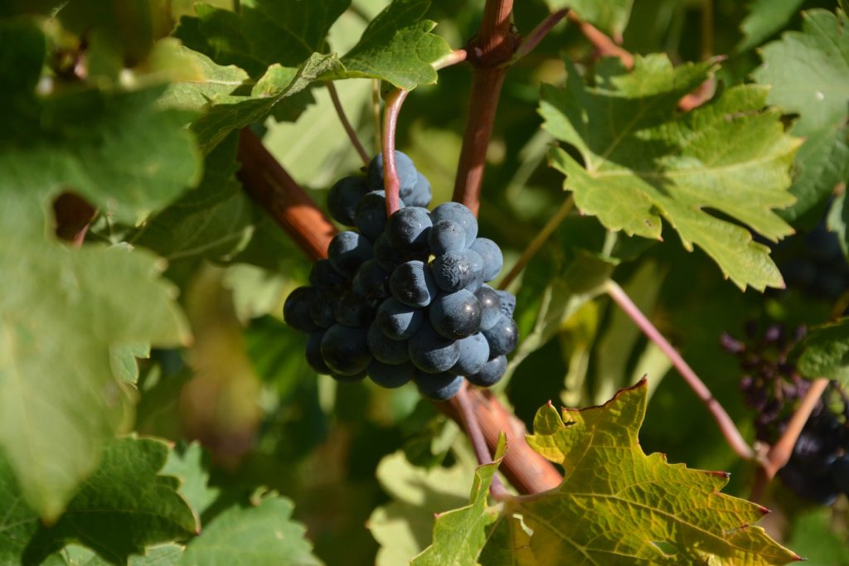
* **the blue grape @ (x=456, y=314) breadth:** 13 mm
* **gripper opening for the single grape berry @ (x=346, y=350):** 14 mm
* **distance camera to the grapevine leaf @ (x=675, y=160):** 393 mm
